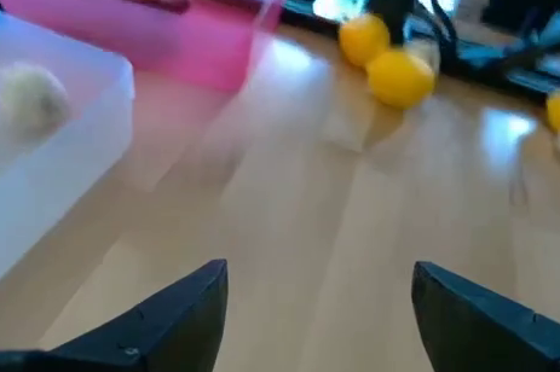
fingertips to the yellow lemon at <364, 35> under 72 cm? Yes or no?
Yes
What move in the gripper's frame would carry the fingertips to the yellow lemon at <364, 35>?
Right by 7.9 cm, then up by 9.4 cm, then forward by 36.5 cm
